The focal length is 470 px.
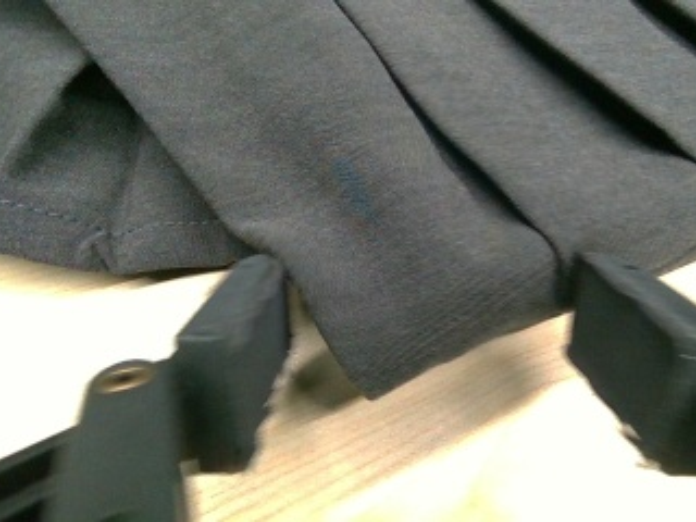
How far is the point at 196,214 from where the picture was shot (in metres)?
0.130

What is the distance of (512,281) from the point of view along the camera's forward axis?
95 mm

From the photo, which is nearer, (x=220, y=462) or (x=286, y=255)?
(x=220, y=462)

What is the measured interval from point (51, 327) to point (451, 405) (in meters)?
0.114

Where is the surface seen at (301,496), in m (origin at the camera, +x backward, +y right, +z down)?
(-0.118, -0.011, 0.059)

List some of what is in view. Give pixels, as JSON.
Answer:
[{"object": "cloth", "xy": [366, 131]}]

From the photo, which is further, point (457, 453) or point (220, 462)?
point (457, 453)

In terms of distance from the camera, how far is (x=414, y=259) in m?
0.097

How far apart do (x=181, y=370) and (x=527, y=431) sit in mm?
98

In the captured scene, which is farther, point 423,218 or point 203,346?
point 423,218

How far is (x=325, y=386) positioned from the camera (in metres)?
0.118

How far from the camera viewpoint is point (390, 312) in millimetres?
97

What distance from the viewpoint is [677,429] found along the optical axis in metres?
0.067

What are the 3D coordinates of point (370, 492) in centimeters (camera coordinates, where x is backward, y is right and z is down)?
(-11.9, 0.6, 5.9)

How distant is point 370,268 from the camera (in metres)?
0.101

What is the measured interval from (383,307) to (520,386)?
6.2cm

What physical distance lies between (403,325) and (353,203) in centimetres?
2.9

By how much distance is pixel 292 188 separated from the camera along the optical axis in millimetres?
114
